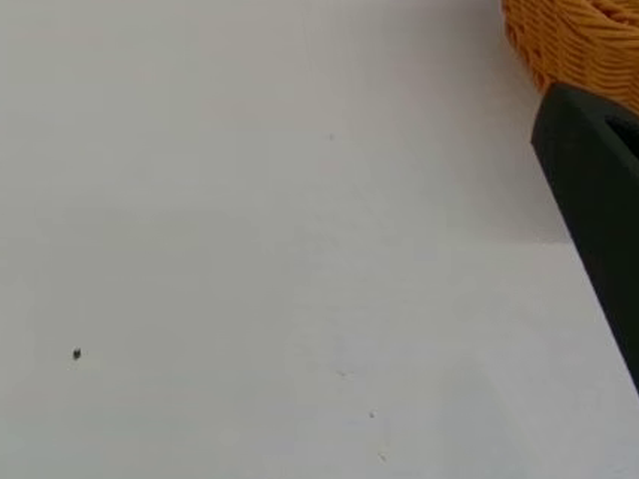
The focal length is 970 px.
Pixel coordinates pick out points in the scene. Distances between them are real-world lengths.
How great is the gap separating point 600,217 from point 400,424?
251mm

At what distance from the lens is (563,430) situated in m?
0.366

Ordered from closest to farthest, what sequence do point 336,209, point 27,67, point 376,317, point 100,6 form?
1. point 376,317
2. point 336,209
3. point 27,67
4. point 100,6

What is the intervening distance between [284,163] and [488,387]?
0.456 feet

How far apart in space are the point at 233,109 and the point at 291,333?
0.466ft

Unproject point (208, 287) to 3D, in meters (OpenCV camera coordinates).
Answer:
(-0.046, 0.019, 0.391)

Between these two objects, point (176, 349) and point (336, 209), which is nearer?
point (176, 349)

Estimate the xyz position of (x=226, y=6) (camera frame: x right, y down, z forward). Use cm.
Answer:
(-5.4, -13.3, 54.2)

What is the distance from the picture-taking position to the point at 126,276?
1.276ft

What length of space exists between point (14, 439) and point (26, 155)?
0.508 ft

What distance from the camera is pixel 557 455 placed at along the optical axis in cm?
35.9

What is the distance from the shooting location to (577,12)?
0.415 metres

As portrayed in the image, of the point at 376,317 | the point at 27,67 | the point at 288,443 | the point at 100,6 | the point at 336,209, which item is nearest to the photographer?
the point at 288,443

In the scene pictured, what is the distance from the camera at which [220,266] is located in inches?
15.76

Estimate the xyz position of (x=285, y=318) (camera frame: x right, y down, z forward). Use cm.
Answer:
(-1.5, 3.0, 38.5)

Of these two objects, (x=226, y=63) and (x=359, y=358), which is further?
(x=226, y=63)

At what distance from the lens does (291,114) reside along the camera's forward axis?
0.480m

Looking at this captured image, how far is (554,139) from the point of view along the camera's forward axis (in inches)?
5.03

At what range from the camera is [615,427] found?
1.216 feet

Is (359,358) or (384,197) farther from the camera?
(384,197)

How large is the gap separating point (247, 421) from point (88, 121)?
0.599 feet

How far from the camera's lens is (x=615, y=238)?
11.2 centimetres

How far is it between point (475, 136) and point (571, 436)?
0.167 meters
